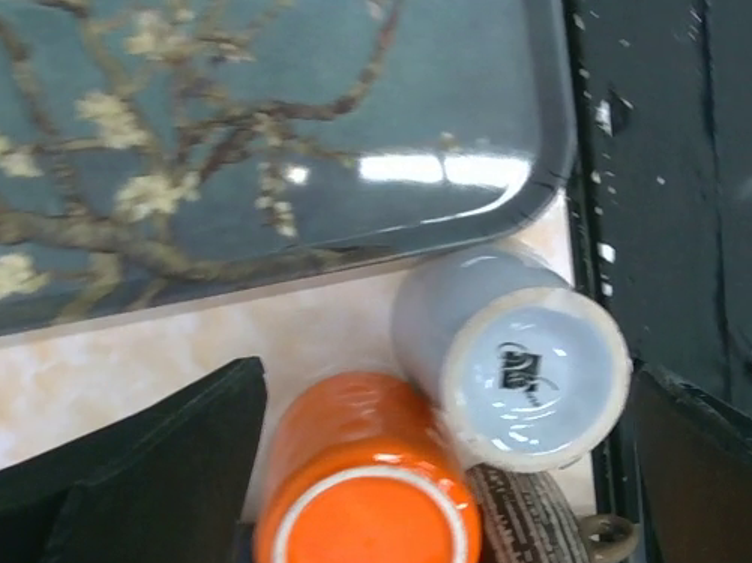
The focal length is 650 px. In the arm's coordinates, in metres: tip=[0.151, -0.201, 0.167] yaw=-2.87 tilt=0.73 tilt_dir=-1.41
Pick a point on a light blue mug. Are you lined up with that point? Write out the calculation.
Light blue mug: at (509, 346)
Spot straight below the gripper: (411, 293)
Offset right in the picture ≈ 0.030 m
Offset up in the picture ≈ -0.008 m
Picture right, in the arm's axes = (cos(yaw), sin(yaw)) = (cos(-2.87), sin(-2.87)) = (-0.963, -0.268)
Picture up, in the arm's axes = (-sin(yaw), cos(yaw)) = (0.268, -0.963)
Move = offset right · picture right + offset up · picture up = 0.030 · (-0.963, -0.268) + (-0.008) · (0.268, -0.963) = (-0.031, 0.000) m
Target = tip + move = (0.151, -0.201) + (-0.031, 0.000) = (0.120, -0.201) m
Distance to move = √((-0.031)² + 0.000²) = 0.031 m
Lined up (within 0.02 m)? 0.031 ≥ 0.02, so no
